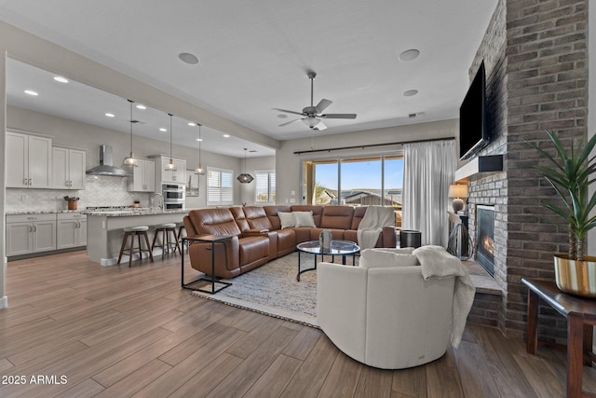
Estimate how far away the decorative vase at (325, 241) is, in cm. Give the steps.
Opposite edges: (325, 230), (325, 252)
Real span ~ 31.3 cm
Span in the image = 252 - 230 = 22 px
Focal length ~ 250 px
Depth = focal length * real span / span in the image = 250 * 31.3 / 22 = 355.7 cm
